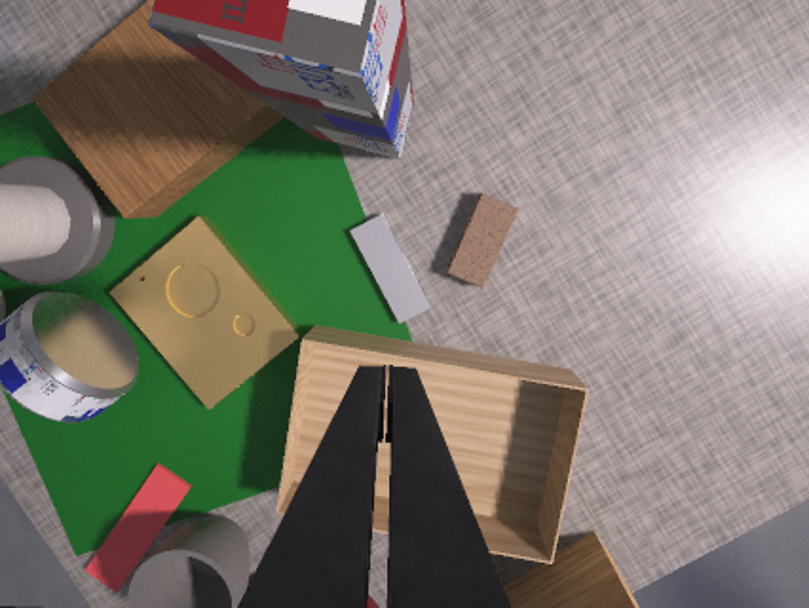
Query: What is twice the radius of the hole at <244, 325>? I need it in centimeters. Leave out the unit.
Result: 1.6
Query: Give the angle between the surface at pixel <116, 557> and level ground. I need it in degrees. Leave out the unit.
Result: 0
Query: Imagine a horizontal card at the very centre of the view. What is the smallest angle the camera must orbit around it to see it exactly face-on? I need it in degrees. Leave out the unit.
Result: 11
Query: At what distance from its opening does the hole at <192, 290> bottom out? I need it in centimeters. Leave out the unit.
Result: 0.4
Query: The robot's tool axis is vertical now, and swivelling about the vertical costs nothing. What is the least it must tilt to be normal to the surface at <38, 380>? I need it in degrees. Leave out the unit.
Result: 12
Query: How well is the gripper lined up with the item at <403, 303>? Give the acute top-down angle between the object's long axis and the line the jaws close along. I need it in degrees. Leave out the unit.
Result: 60
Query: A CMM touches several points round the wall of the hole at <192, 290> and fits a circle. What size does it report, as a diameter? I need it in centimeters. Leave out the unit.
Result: 3.9
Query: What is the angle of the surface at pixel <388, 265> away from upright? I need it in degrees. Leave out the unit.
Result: 90
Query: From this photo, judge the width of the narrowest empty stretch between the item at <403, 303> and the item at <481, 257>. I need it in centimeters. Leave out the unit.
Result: 2.1
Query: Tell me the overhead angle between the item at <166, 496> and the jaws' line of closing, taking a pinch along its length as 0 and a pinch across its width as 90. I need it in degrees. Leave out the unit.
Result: 57
